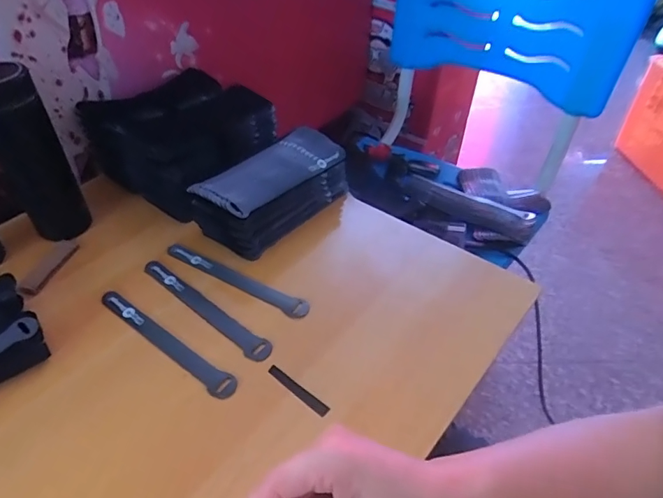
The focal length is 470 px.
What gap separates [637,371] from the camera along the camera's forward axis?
1303mm

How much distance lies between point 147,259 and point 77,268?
8.6cm

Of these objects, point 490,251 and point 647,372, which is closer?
point 490,251

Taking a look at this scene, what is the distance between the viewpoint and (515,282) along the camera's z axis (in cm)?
59.3

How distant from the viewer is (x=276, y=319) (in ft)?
1.661

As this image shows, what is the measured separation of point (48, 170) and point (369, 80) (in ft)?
3.807

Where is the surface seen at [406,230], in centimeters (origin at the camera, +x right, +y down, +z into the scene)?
(9.9, -2.5, 64.2)

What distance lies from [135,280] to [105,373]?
0.414 feet

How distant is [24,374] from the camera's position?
450mm

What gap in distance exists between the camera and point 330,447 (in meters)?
0.258

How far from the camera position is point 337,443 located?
0.261 meters

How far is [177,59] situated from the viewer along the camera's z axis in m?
0.835

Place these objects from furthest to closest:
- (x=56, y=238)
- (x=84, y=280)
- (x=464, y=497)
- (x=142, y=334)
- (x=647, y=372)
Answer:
(x=647, y=372), (x=56, y=238), (x=84, y=280), (x=142, y=334), (x=464, y=497)

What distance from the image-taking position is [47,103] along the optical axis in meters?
0.661

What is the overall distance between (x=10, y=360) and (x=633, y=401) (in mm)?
1342

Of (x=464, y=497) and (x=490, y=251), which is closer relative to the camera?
(x=464, y=497)

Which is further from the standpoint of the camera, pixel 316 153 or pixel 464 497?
pixel 316 153

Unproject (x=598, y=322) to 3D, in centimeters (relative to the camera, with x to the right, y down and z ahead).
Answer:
(78.0, 21.5, 144.5)

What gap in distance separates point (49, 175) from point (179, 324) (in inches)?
10.88

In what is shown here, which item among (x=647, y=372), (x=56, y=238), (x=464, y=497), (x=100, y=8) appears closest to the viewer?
(x=464, y=497)

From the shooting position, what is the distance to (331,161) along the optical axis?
646mm

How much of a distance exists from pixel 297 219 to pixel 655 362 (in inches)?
48.50

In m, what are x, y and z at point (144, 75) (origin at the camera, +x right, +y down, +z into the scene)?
(-0.327, -0.301, 0.788)
